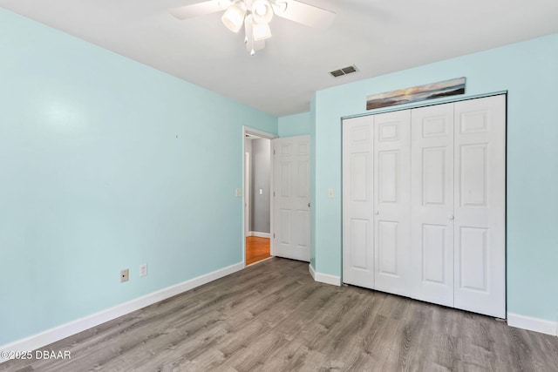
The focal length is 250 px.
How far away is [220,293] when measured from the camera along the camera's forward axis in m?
2.88

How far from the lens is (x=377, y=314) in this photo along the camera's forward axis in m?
2.40

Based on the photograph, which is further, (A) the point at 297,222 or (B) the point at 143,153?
(A) the point at 297,222

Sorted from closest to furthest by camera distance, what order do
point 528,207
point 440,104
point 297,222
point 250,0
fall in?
point 250,0, point 528,207, point 440,104, point 297,222

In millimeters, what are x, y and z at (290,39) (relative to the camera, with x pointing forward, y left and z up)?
(2078, -100, 1238)

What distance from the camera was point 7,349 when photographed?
5.73 ft

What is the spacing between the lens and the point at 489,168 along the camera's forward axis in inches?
90.2

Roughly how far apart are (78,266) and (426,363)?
2.82 metres

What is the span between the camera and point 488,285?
2.30 metres

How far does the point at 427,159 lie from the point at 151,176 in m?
2.93

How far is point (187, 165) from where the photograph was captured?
2.98 meters

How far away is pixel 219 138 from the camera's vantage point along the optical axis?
3373mm

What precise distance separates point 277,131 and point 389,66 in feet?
7.35

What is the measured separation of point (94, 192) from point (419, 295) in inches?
133

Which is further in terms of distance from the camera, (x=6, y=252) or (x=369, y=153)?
(x=369, y=153)

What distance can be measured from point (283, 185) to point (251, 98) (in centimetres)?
153

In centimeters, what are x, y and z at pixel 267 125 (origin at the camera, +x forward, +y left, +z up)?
(422, 20, 103)

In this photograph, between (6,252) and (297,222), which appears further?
(297,222)

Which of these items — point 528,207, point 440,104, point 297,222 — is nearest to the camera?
point 528,207

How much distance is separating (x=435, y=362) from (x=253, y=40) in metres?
2.55

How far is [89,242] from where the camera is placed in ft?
7.09

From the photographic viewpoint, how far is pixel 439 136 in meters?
2.52

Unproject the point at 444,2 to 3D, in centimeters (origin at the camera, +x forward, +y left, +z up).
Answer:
(168, -113, 126)
